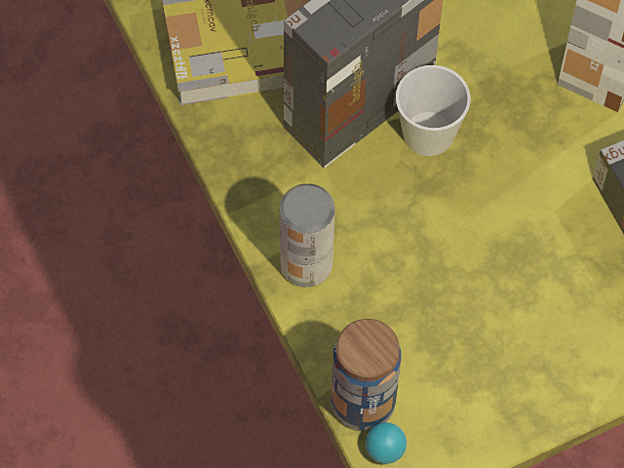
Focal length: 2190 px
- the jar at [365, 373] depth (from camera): 2.00 m
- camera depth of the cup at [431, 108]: 2.27 m
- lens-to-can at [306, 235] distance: 2.08 m
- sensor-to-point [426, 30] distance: 2.17 m
